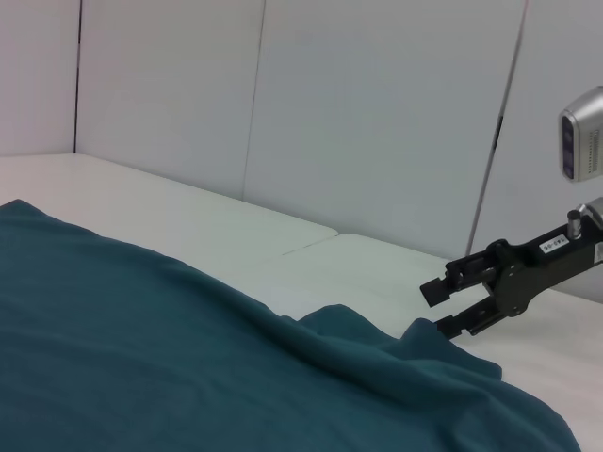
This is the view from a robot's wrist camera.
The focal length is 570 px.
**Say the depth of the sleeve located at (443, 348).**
0.485 metres

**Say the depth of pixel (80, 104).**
1.114 metres

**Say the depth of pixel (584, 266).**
0.501 metres

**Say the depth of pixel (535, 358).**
0.536 metres

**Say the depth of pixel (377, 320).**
0.565 metres

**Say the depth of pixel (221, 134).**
0.983 metres

